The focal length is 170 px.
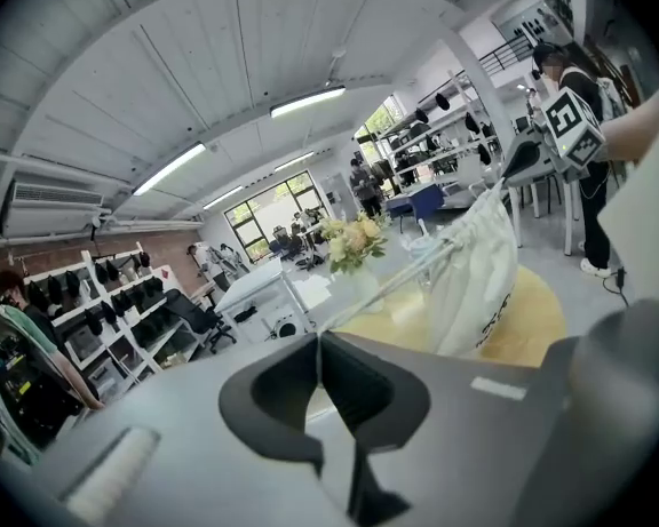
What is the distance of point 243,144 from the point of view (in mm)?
2699

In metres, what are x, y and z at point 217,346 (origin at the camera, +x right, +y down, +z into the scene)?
(-1.725, 1.353, 2.290)

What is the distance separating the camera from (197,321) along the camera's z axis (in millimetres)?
2091

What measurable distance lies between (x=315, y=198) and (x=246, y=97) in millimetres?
3511

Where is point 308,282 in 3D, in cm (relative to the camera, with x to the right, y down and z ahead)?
(-39.7, 37.0, 322.6)

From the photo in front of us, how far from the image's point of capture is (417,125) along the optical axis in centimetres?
233.0

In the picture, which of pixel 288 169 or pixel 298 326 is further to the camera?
pixel 288 169

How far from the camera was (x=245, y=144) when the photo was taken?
8.974 ft

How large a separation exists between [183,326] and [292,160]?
4648 millimetres

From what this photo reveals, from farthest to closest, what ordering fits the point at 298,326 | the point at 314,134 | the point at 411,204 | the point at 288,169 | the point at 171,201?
1. the point at 288,169
2. the point at 314,134
3. the point at 171,201
4. the point at 411,204
5. the point at 298,326

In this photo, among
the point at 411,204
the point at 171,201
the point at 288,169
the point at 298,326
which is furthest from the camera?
the point at 288,169

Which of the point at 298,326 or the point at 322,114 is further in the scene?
the point at 322,114

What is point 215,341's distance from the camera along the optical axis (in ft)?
7.731

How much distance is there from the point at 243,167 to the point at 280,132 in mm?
1403

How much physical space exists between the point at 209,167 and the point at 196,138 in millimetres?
1192

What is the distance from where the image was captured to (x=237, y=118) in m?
1.836

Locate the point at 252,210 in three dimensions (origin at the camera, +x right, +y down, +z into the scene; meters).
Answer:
(-2.263, -1.531, 4.614)

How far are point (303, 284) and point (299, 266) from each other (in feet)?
3.410

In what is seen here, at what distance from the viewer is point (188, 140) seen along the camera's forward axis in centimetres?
168.4

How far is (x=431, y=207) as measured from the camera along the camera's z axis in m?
2.403

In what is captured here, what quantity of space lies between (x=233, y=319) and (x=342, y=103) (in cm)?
427.3

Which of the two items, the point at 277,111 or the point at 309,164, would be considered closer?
the point at 277,111

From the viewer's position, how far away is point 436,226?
2.626 meters
